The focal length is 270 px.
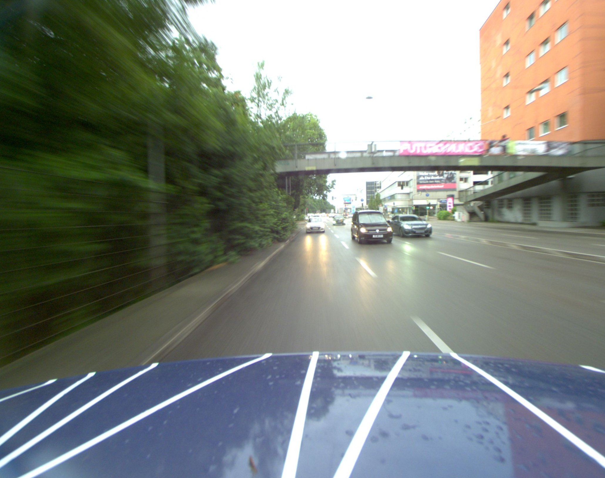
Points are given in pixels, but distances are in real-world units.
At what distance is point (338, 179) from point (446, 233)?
59.2 metres

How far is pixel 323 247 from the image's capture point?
14319 mm

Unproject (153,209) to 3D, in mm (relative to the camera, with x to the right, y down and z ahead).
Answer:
(-2733, -553, 5061)

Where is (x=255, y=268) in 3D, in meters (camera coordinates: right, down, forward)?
(-1.41, 0.88, 8.44)

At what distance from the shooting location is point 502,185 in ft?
87.9

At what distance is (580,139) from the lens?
2057 centimetres

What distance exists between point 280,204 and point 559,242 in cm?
1433

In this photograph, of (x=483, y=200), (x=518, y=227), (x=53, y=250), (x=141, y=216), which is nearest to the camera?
(x=53, y=250)

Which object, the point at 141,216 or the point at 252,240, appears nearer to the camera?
the point at 141,216

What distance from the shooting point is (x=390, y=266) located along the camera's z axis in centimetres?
841

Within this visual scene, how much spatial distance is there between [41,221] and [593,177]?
107 feet

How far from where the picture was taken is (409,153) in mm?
16915

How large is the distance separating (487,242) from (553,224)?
16.5 metres

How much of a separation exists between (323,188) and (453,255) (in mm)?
59001

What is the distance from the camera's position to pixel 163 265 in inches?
235

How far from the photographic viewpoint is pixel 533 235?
54.0 feet

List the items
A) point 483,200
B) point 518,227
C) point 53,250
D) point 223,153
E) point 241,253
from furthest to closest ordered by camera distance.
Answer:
point 483,200
point 518,227
point 241,253
point 223,153
point 53,250

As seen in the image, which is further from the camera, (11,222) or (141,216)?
(141,216)

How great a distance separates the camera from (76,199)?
11.6ft

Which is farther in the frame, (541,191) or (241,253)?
(541,191)

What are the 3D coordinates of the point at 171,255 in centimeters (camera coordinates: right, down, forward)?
(-286, 34, 610)

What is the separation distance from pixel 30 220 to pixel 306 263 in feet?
23.9

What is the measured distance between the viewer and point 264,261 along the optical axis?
9.64 meters
